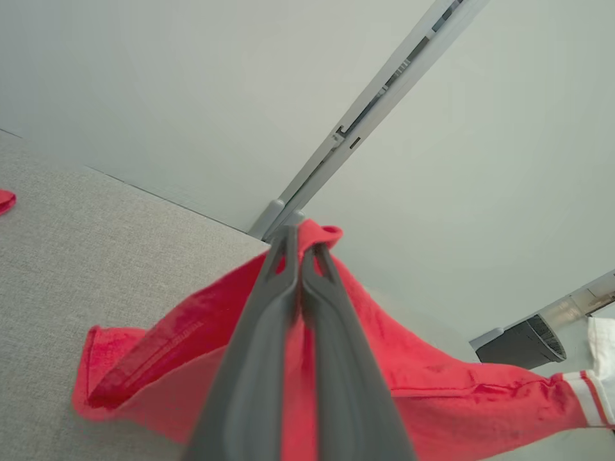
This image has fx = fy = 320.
Is pixel (516,88) more in the foreground than pixel (223,269)? (yes/no) -> no
Which one is more distant from the lens: pixel (240,120) or pixel (146,44)? -> pixel (240,120)
Tell me the distance from the viewpoint to pixel (62,240). -> 0.306 m
Let me know the depth of pixel (335,86). -> 0.675 m
What is the depth value of pixel (311,105)? -> 0.698 m
